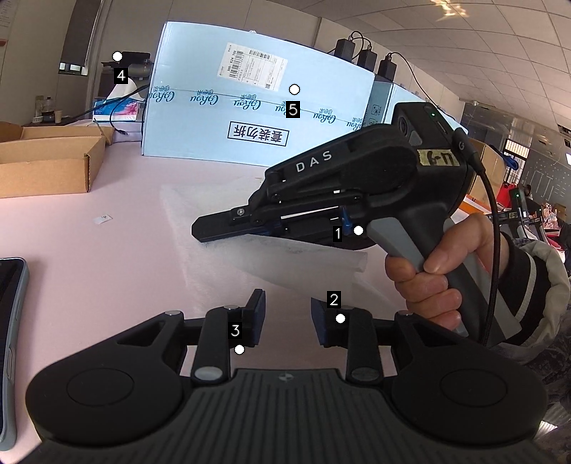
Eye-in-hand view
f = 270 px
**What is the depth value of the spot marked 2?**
Roughly 10.1 centimeters

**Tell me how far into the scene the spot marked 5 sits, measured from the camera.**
Roughly 50.3 centimeters

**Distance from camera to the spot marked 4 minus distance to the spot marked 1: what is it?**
Roughly 250.5 centimeters

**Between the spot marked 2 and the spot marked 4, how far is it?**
Roughly 443.0 centimeters

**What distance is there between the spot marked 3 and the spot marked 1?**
Roughly 11.0 centimeters

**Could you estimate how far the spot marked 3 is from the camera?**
Roughly 15.3 centimeters

